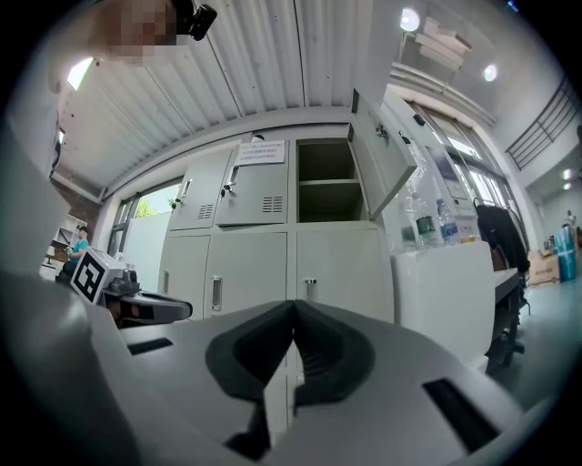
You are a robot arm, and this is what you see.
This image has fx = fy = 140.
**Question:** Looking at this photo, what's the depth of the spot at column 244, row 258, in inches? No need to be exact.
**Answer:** Approximately 17 inches.

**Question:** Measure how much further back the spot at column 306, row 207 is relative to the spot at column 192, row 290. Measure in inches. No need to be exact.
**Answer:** Approximately 11 inches.

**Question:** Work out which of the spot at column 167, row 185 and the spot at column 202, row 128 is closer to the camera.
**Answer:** The spot at column 202, row 128.

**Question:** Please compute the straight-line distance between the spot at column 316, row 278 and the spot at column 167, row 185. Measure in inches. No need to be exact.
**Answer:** Approximately 108 inches.

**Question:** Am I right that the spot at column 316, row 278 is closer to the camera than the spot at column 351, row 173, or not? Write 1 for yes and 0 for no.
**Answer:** 1

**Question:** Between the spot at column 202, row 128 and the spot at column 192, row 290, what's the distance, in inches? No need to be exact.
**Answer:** Approximately 79 inches.

